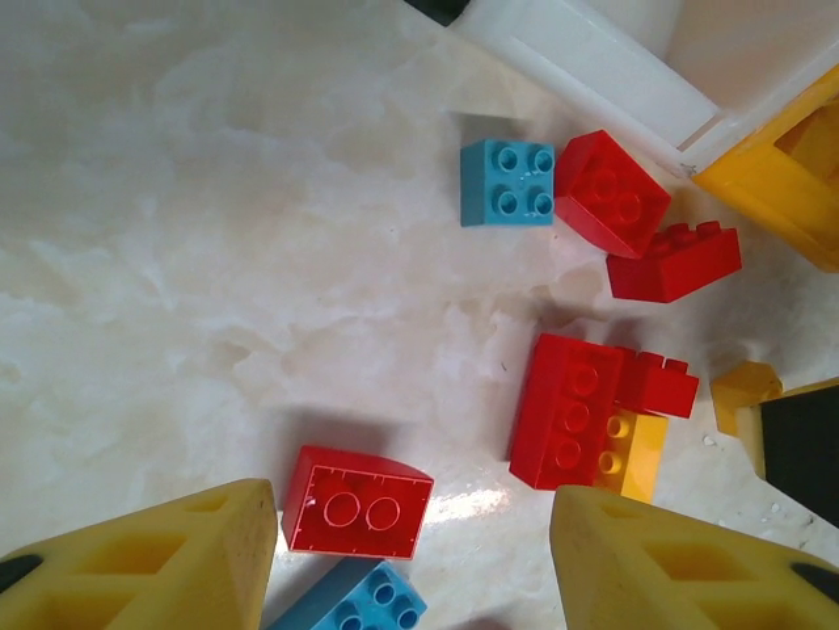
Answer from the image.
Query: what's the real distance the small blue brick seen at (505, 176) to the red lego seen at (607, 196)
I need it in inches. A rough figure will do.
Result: roughly 2 in
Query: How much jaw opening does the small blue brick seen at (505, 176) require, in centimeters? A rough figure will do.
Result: roughly 4 cm
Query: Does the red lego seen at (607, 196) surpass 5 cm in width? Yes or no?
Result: no
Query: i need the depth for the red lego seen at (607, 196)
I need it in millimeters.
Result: roughly 211 mm
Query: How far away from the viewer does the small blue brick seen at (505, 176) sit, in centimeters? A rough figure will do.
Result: roughly 19 cm
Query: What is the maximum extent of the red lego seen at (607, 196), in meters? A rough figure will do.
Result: roughly 0.05 m
